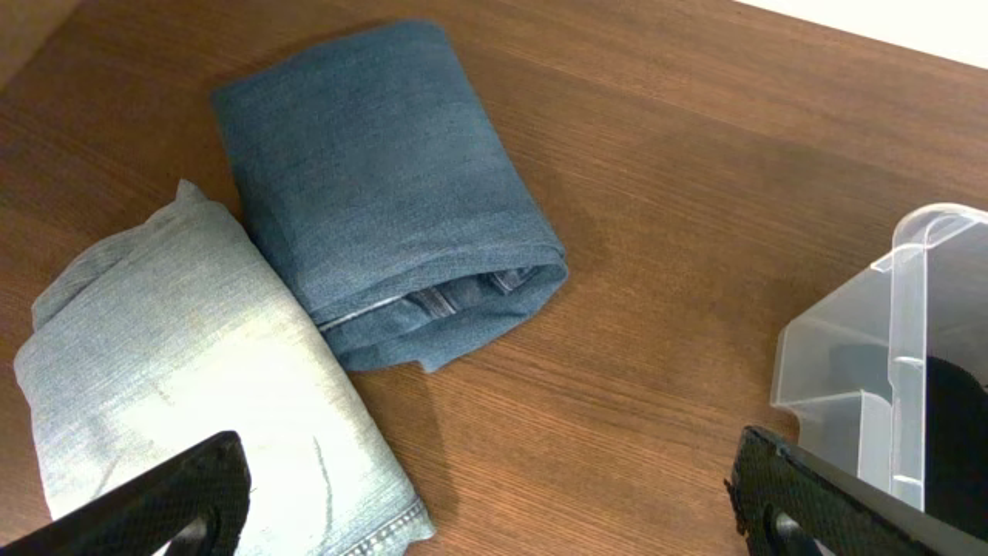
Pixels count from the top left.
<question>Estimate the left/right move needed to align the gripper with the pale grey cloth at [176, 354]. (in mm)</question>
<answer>Just about 183 mm to the left.</answer>
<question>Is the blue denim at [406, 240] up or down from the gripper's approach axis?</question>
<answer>In the gripper's frame, the vertical direction toward the blue denim at [406, 240] is down.</answer>
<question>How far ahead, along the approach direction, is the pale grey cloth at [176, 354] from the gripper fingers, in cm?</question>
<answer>The pale grey cloth at [176, 354] is 16.7 cm ahead.</answer>
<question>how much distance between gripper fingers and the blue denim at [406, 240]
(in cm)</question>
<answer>It's 23.0 cm.</answer>
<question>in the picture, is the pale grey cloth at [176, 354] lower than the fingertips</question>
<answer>No.</answer>
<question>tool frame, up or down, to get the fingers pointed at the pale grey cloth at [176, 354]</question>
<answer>For pointing at the pale grey cloth at [176, 354], the required vertical shift in the end effector's frame is down.</answer>
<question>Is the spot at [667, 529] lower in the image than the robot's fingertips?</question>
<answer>Yes.</answer>
